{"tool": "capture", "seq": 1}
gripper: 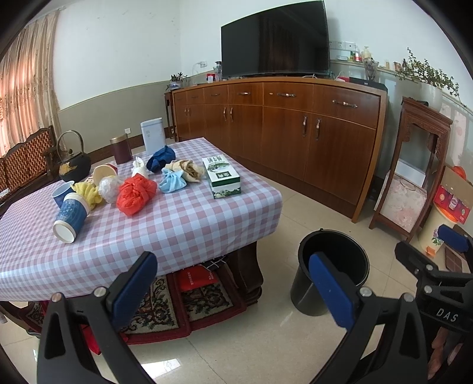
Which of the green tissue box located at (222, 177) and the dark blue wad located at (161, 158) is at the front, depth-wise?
green tissue box
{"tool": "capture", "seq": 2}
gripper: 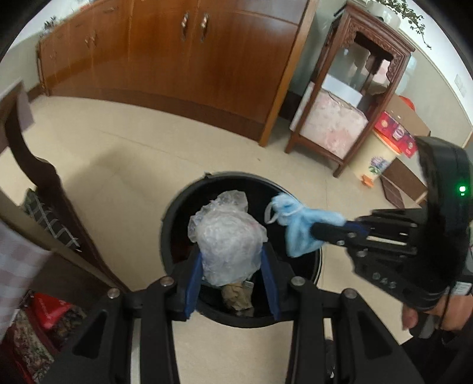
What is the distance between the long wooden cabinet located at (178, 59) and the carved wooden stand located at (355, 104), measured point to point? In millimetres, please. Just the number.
828
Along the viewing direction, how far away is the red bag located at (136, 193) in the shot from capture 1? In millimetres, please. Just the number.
299
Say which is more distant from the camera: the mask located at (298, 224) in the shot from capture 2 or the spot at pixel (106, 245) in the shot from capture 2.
spot at pixel (106, 245) in the shot from capture 2
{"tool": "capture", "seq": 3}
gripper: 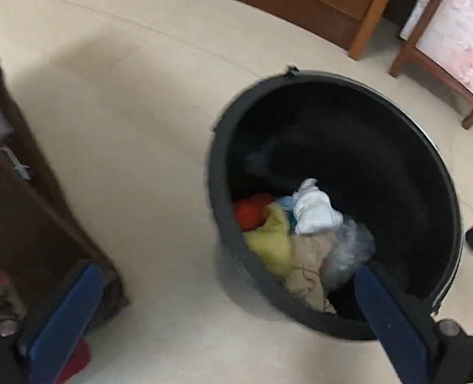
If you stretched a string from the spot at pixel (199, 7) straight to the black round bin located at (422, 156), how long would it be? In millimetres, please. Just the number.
702
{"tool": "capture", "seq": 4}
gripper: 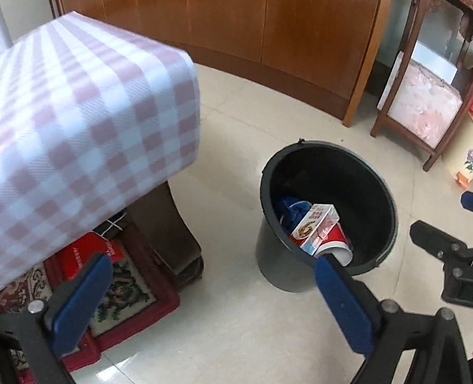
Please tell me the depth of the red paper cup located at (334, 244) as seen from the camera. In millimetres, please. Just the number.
396
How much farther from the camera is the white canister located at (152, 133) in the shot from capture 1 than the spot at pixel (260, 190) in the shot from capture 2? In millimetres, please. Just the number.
243
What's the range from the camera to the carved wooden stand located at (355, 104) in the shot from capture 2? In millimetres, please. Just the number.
614
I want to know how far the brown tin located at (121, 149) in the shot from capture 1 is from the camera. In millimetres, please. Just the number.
534
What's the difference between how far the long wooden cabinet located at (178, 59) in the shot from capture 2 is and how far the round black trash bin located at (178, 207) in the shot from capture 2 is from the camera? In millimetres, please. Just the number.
311
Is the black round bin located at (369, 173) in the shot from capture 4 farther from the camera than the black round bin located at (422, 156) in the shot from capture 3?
Yep
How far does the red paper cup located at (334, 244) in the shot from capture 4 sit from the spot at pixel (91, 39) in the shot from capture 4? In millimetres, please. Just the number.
468
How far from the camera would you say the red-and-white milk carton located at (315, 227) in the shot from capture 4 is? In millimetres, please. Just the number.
412
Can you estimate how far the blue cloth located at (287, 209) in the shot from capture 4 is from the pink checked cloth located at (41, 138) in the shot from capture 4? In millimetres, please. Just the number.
415
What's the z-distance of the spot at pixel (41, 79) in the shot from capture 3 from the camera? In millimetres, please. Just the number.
530
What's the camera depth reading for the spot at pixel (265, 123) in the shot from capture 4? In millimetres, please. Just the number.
804
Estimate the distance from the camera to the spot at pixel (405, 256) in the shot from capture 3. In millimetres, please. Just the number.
285
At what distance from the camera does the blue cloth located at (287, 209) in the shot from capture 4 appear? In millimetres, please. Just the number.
454
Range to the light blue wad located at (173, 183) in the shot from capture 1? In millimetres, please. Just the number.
355
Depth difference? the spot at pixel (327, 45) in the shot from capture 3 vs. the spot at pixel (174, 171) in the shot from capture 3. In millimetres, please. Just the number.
228
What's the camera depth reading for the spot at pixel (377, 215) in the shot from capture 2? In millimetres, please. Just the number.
150
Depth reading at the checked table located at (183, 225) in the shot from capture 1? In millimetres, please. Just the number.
281
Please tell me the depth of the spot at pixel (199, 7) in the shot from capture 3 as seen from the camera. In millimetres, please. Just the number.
708
